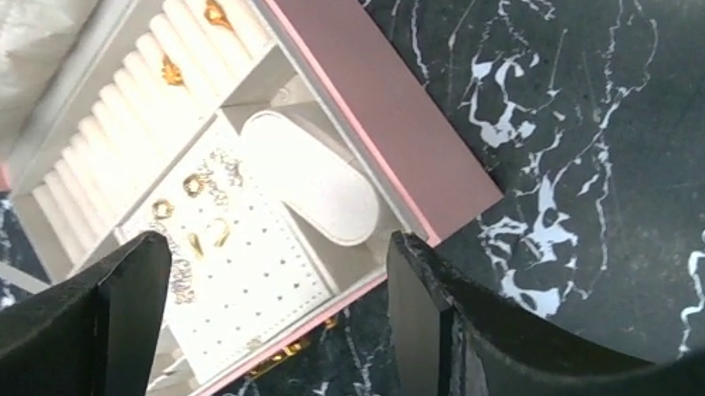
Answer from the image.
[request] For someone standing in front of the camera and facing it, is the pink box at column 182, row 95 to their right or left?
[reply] Right
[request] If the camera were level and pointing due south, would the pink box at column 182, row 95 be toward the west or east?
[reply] East
